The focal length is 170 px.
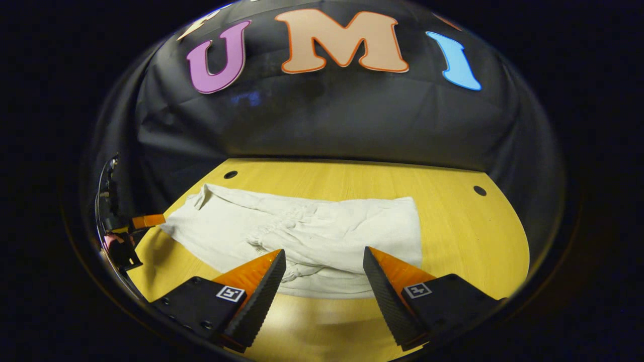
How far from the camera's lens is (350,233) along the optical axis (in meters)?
0.29

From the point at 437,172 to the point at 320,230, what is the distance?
48.5 cm

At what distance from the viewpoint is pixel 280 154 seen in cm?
57.5

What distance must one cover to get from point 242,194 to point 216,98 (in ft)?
1.24

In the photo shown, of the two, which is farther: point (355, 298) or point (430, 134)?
point (430, 134)

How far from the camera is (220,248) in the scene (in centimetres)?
25.9

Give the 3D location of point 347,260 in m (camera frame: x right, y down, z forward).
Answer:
(0.043, 0.143, 0.241)

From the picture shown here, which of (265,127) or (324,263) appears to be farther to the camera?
(265,127)

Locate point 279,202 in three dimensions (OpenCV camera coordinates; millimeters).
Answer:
(-106, 49, 394)

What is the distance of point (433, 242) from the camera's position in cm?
25.9

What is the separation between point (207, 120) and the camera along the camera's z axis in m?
0.43

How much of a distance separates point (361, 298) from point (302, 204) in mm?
269

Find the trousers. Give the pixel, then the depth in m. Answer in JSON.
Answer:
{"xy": [322, 226], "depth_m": 0.314}

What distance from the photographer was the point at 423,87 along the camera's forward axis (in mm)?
269

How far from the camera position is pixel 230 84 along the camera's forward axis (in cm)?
33.5

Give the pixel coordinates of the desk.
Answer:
(478, 236)

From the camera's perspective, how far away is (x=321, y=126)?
1.472 ft

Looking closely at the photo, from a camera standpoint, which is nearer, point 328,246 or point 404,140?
point 328,246

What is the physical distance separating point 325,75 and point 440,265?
0.54 metres
